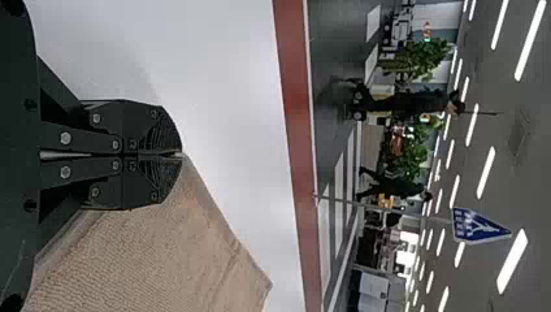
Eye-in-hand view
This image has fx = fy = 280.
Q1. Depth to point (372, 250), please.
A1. Roughly 330.3 inches.

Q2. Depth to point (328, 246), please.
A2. Roughly 201.8 inches.

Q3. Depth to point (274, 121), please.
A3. Roughly 16.0 inches.

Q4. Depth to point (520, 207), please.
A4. Roughly 163.0 inches.

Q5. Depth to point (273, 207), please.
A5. Roughly 17.3 inches.

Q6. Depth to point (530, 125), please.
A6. Roughly 164.4 inches.

